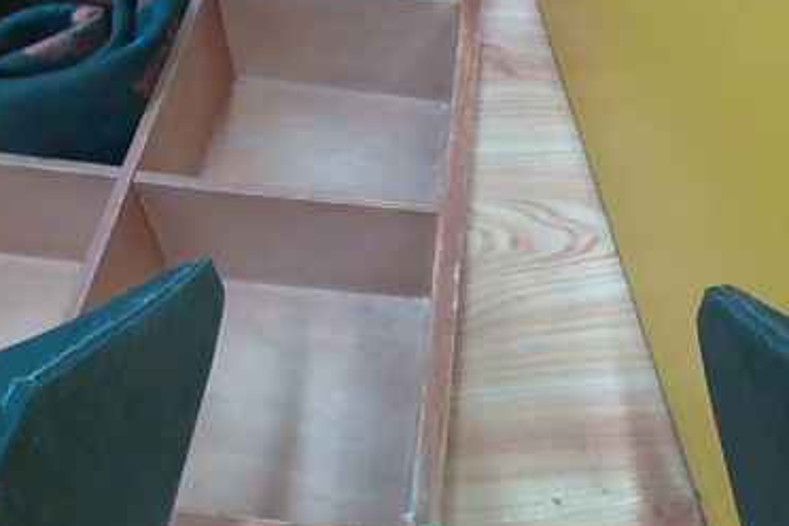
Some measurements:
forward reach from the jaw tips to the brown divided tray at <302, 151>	10.8 centimeters
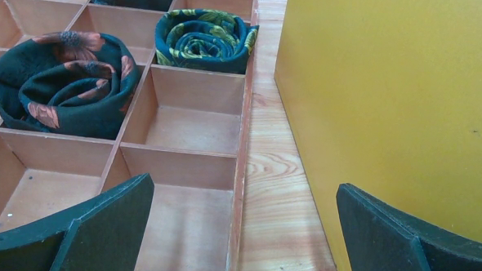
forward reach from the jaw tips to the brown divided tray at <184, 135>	10.8 centimeters
